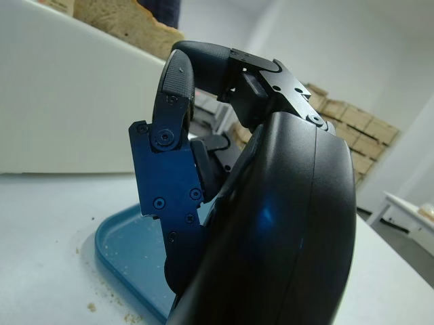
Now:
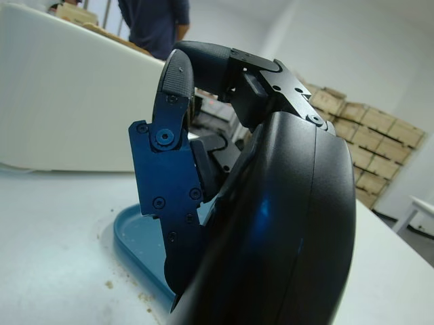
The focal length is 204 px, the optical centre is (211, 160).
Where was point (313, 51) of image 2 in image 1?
[298, 47]
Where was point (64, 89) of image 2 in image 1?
[35, 82]
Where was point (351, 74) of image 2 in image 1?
[333, 72]
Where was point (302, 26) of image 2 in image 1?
[288, 21]
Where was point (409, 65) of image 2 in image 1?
[387, 65]
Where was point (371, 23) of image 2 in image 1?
[354, 22]
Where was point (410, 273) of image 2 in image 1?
[388, 269]
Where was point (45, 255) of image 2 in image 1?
[16, 276]
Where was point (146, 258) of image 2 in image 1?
[131, 273]
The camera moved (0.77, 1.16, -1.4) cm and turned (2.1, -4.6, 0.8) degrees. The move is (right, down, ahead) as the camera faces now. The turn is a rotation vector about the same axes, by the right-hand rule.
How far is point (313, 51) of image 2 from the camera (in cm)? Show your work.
Same point in image 1: (298, 47)
Lens distortion: small
With the camera's turn undone = (298, 47) rotated by (-2.1, 4.6, -0.8) degrees = (315, 51)
Disparity in x = 315 - 313 = 2 px, too small to triangulate
Estimated depth ~ 241.4 cm
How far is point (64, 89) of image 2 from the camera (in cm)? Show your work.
Same point in image 1: (35, 82)
Lens distortion: small
With the camera's turn undone = (35, 82) rotated by (-2.1, 4.6, -0.8) degrees = (63, 97)
Disparity in y = 97 - 89 = 8 px, too small to triangulate
Estimated depth ~ 20.1 cm
